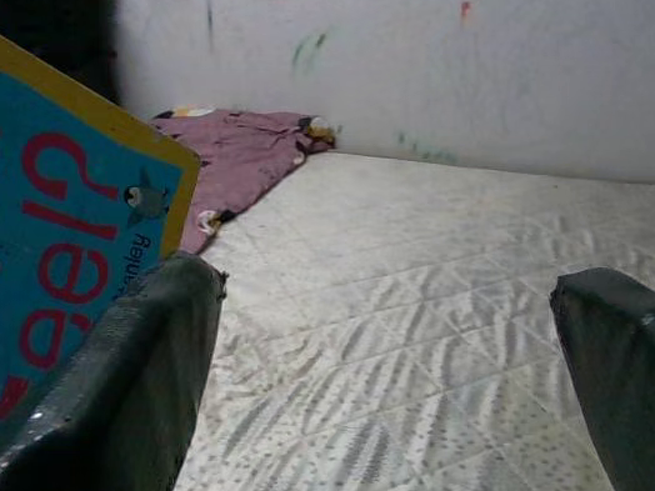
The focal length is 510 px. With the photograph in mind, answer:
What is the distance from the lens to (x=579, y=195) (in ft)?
3.848

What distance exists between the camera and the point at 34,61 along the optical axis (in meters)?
0.199

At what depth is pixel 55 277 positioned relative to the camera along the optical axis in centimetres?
20.3

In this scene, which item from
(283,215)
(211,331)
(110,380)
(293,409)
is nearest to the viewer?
(110,380)

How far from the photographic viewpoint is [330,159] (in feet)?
4.769

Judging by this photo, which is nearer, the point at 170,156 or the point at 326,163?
the point at 170,156

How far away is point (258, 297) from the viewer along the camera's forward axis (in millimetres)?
857

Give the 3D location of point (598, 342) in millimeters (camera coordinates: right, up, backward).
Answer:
(46, -16, -85)

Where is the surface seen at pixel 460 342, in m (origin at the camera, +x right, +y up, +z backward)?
(0.192, -0.142, -0.734)

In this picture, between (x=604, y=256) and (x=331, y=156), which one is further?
(x=331, y=156)

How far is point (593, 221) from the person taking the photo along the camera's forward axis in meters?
1.055

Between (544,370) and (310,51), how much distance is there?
1082 millimetres

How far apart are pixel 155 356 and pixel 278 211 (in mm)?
1099

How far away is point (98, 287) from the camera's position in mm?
216

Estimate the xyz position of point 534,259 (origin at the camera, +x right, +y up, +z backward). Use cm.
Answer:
(38.1, -2.6, -93.3)

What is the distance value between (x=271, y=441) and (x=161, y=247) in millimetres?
420

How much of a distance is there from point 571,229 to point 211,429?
0.802 meters

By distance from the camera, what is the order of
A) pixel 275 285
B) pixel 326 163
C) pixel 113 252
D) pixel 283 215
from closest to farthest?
pixel 113 252 → pixel 275 285 → pixel 283 215 → pixel 326 163

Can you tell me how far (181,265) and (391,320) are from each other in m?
0.715

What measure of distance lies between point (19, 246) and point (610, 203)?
1202 millimetres

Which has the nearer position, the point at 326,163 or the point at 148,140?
the point at 148,140

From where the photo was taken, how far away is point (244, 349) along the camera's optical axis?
2.439 ft

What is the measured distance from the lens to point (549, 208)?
44.08 inches
